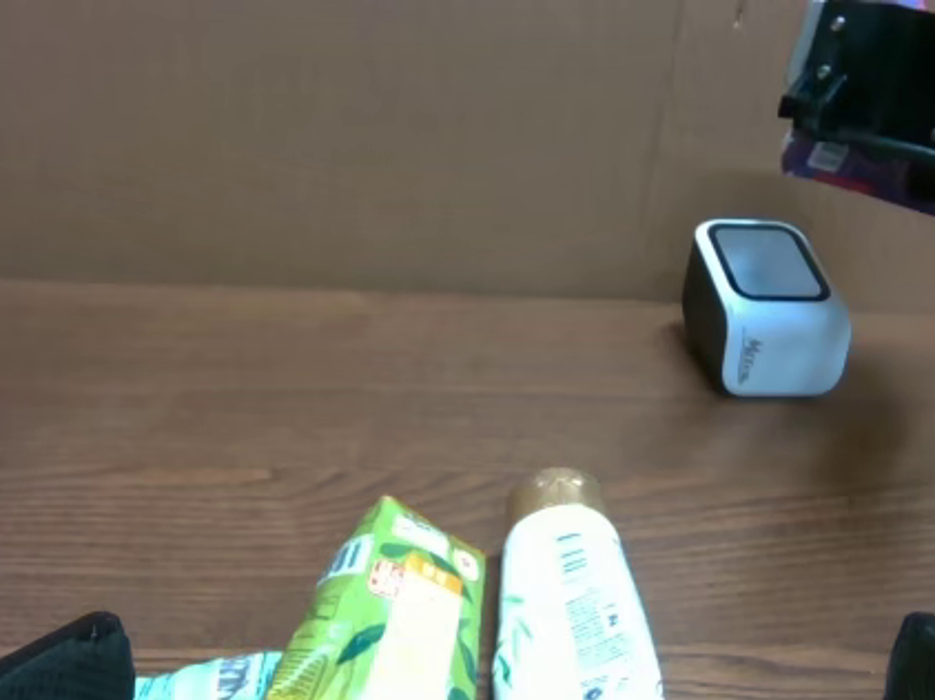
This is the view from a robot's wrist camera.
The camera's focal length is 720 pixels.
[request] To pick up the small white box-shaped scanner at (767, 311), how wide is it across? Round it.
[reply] about 11 cm
